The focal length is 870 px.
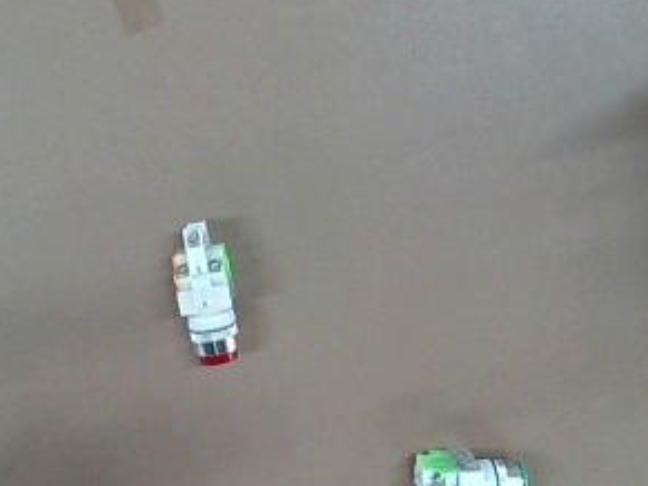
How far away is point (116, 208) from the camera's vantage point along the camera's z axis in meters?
0.514

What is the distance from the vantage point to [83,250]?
51.7 cm

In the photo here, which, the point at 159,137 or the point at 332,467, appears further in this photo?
the point at 332,467

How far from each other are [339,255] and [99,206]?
148mm

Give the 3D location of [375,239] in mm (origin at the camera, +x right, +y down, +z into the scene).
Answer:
(30, -2, 526)

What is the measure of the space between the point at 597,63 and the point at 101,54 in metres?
0.292

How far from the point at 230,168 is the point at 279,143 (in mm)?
33

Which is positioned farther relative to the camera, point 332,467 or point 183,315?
point 332,467

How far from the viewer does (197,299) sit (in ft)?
1.602

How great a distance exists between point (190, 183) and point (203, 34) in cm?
8.8

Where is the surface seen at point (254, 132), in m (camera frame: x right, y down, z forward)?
(-0.042, -0.066, 0.512)

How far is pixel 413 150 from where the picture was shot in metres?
0.519

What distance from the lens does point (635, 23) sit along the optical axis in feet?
1.693

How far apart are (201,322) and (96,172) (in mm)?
111

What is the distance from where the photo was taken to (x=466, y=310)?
537mm

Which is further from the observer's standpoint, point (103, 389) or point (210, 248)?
point (103, 389)

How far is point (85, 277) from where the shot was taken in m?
0.519

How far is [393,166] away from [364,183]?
20 mm

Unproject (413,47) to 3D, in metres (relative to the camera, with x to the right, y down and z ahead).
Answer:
(0.051, -0.114, 0.510)

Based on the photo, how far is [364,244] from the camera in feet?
1.728

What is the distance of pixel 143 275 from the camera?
0.521 metres
